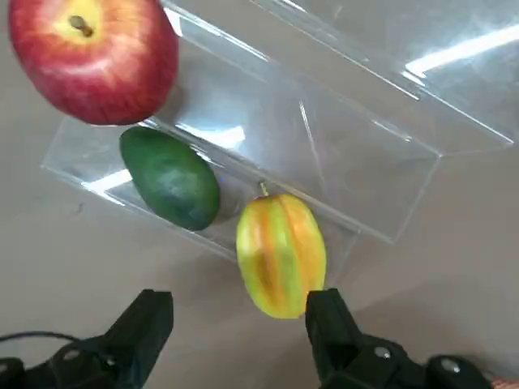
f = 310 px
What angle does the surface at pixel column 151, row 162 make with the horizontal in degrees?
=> 20
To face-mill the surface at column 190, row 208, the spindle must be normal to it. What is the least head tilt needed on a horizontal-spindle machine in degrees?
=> 71
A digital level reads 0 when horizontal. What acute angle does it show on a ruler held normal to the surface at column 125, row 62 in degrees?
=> 66
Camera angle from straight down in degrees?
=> 7
